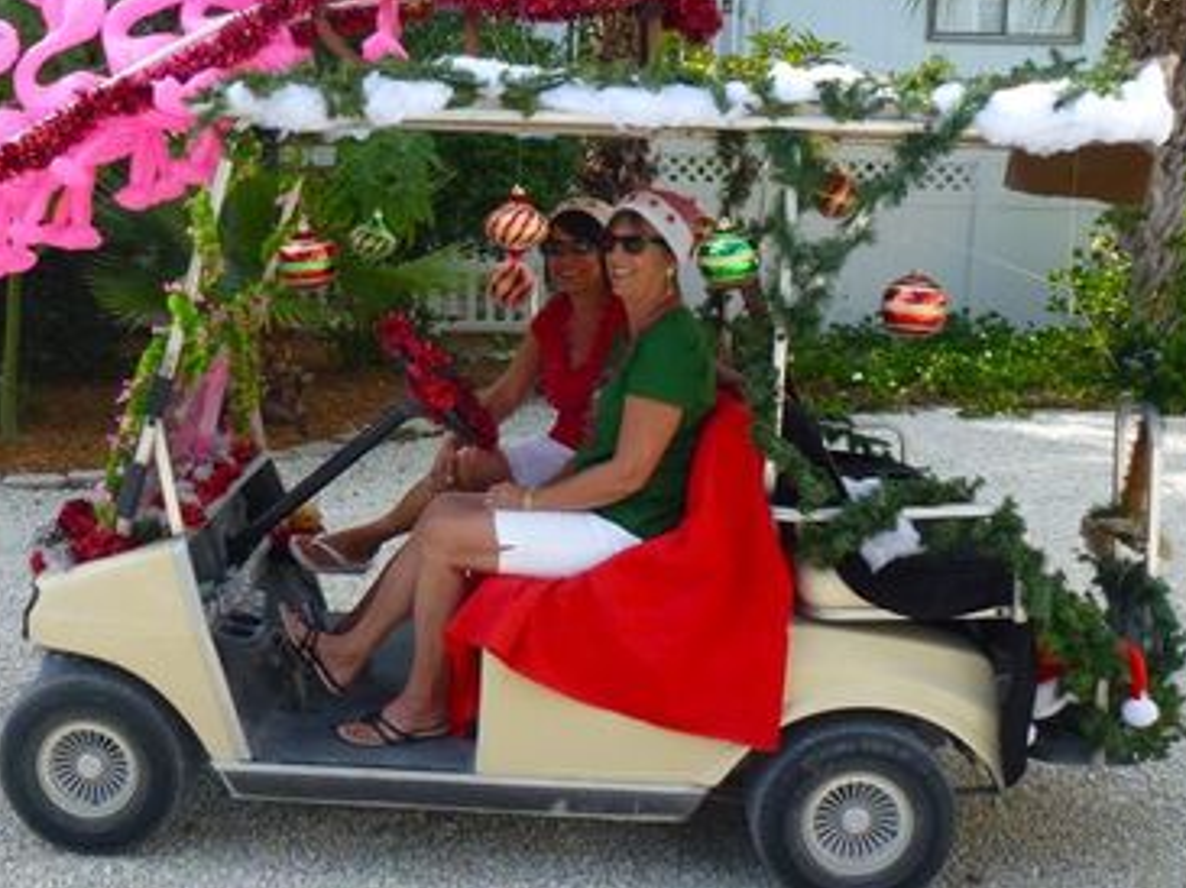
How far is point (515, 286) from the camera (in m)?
4.688
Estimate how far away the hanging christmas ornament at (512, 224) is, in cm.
430.1
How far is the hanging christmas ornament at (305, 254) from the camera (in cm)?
405.5
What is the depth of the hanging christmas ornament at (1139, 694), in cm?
366.8
